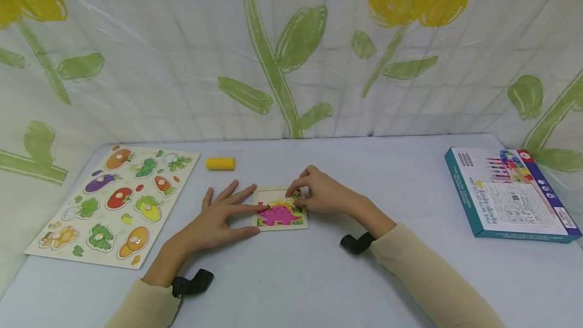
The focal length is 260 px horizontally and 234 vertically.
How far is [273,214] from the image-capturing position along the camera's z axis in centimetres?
51.2

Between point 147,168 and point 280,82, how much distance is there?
36.7 cm

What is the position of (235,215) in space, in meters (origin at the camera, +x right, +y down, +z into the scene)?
(-0.110, 0.113, 0.508)

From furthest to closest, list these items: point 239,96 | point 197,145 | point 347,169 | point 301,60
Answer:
1. point 197,145
2. point 347,169
3. point 239,96
4. point 301,60

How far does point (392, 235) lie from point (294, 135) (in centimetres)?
35.8

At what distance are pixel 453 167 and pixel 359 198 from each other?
27.5cm

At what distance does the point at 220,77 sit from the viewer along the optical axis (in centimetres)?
49.4

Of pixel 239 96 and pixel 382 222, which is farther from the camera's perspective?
pixel 239 96

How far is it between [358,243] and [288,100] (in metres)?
0.349

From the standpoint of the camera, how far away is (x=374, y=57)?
48.3cm

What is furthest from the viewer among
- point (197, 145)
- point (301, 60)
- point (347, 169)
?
point (197, 145)

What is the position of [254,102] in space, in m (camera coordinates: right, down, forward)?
(-0.076, -0.140, 0.533)

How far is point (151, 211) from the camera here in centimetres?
52.0

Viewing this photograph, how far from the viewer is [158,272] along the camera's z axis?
387 millimetres

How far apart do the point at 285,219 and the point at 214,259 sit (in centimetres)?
14.9

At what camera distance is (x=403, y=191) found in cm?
58.5

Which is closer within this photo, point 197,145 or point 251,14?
point 251,14

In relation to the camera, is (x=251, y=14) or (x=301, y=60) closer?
(x=251, y=14)

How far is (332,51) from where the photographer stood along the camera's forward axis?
1.455 ft

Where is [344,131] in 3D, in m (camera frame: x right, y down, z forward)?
(0.132, -0.088, 0.636)

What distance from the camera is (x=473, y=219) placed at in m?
0.476

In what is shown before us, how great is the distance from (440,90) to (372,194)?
0.913ft

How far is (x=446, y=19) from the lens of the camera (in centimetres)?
40.9
